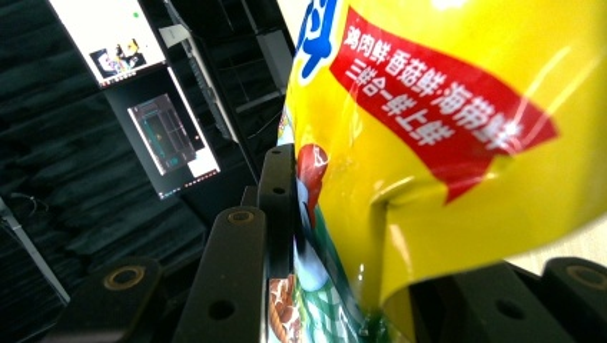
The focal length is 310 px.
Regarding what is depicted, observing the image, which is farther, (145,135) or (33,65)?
(33,65)

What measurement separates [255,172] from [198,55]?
0.528 metres

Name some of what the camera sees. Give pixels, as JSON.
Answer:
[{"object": "pouch", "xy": [443, 143]}]

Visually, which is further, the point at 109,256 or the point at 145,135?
the point at 109,256

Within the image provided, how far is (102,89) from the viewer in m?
1.507

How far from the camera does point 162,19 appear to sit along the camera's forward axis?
4.923 ft

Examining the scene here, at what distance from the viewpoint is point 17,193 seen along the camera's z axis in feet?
5.852

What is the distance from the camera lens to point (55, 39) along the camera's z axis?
1.718 m

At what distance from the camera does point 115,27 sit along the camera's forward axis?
4.670 feet

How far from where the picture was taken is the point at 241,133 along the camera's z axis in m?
1.237

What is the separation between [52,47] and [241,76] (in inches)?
41.35

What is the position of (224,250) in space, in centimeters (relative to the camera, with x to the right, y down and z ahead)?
(-1.6, 1.7, 6.5)

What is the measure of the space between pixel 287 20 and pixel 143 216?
1.814 meters

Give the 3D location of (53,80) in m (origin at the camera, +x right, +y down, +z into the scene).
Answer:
(-1.409, -0.513, 1.745)

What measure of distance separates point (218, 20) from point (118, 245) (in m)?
1.571

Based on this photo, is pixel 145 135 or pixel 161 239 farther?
pixel 161 239

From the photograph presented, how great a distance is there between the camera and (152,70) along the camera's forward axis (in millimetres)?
1538

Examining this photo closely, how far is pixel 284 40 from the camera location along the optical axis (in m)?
1.618
